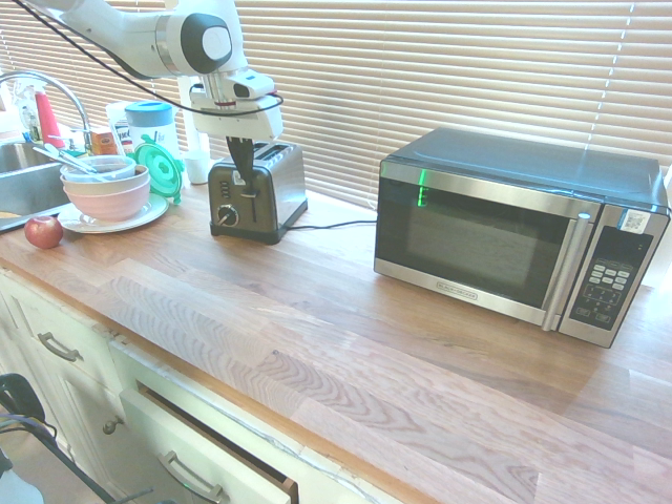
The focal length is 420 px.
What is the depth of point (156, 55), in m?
0.632
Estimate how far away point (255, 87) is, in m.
0.712
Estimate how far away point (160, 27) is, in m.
0.612
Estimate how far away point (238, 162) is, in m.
0.849
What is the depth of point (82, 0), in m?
0.465
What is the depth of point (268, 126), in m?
0.751
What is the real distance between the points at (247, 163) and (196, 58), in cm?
24.4
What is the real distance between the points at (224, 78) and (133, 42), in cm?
14.4
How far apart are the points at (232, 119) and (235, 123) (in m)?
0.009
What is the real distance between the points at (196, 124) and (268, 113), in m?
0.191
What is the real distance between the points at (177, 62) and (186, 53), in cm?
2.5
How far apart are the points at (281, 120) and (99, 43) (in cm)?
30.1
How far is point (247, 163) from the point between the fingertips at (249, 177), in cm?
4.2
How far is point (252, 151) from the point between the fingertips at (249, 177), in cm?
6.1
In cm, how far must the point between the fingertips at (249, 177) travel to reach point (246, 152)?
6.4
